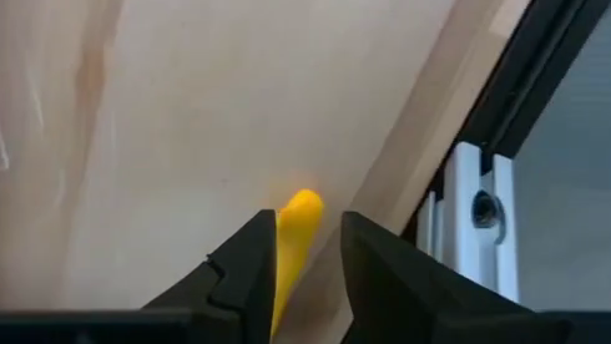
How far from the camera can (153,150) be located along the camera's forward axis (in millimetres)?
121

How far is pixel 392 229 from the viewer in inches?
5.42

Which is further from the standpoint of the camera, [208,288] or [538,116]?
[538,116]

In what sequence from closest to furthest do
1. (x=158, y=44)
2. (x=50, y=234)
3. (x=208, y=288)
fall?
(x=208, y=288) < (x=158, y=44) < (x=50, y=234)

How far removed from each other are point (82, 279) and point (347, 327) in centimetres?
9.9

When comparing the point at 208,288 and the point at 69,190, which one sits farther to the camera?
the point at 69,190

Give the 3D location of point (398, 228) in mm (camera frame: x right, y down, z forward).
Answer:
(31, 19, 138)

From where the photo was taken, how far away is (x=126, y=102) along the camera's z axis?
11.4 cm

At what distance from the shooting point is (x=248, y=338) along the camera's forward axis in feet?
0.209

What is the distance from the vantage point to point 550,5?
113 mm

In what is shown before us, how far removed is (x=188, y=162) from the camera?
0.401 ft

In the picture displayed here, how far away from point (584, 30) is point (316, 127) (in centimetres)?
7.9

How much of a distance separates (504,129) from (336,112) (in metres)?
0.053

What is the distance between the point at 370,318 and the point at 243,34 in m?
0.076

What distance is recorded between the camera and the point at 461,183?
122 mm

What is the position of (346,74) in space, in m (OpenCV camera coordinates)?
(0.011, -0.027, 0.113)

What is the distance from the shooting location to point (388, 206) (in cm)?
13.4

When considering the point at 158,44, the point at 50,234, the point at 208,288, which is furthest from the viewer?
the point at 50,234

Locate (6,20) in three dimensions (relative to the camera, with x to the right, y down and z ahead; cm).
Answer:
(-8.6, -4.4, 10.7)

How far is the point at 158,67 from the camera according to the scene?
0.109 metres

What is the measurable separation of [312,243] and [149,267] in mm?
59

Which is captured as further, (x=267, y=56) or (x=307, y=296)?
(x=307, y=296)

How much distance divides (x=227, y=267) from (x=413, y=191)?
0.259 ft
